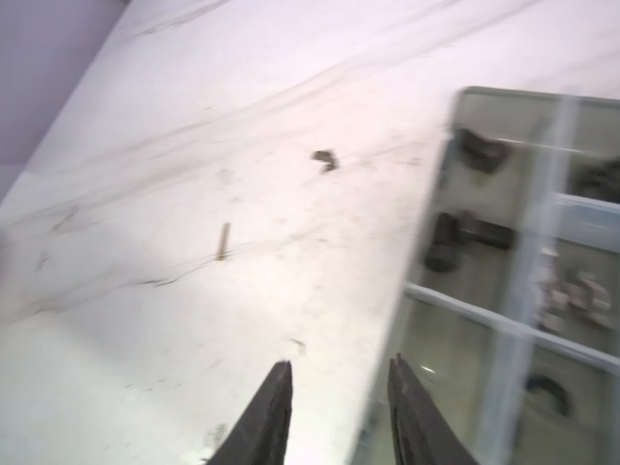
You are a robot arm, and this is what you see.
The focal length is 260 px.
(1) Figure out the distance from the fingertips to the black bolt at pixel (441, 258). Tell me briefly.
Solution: Looks like 0.119 meters.
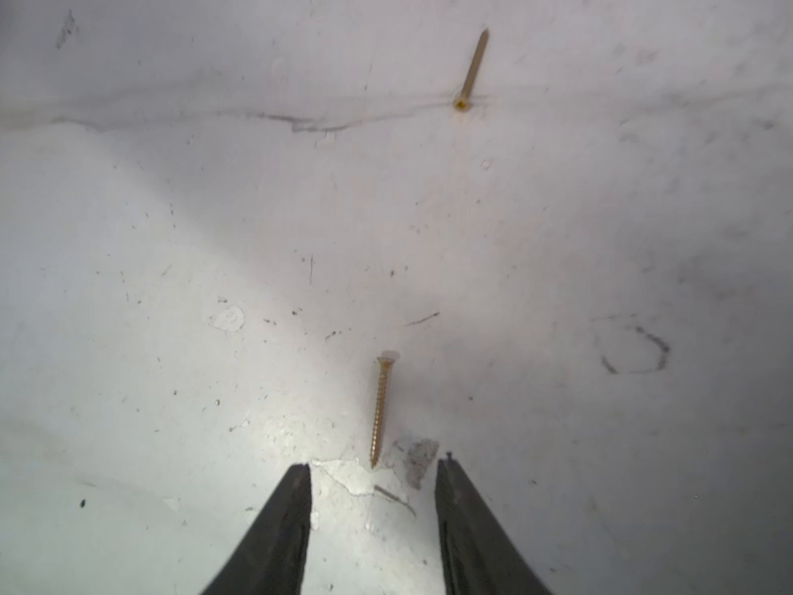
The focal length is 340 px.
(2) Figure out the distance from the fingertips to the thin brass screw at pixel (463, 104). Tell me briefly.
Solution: Looks like 0.142 meters.
